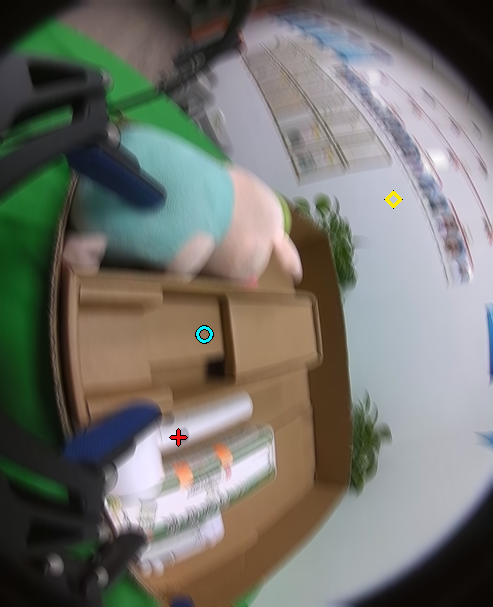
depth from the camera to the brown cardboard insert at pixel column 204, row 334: 19.0 centimetres
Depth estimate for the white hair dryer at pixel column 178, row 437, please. 14.8 centimetres
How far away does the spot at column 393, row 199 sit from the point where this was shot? 99.4 centimetres
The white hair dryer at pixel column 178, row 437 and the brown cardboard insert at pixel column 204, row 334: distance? 8.5 centimetres
